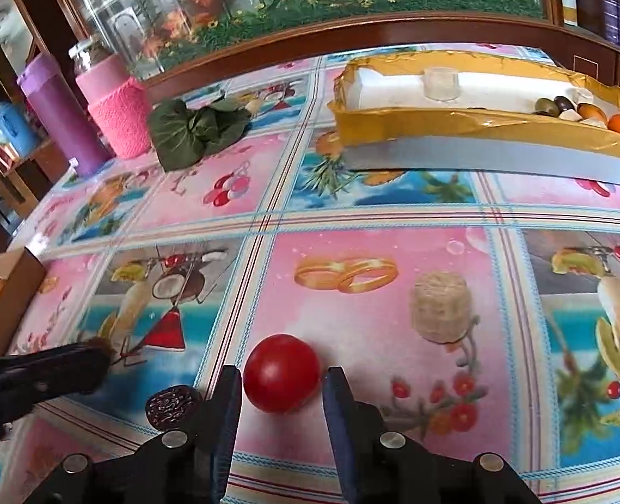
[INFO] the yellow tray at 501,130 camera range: 0.174 meters
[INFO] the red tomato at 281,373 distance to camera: 0.115 meters
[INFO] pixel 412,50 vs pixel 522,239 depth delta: 0.217 meters
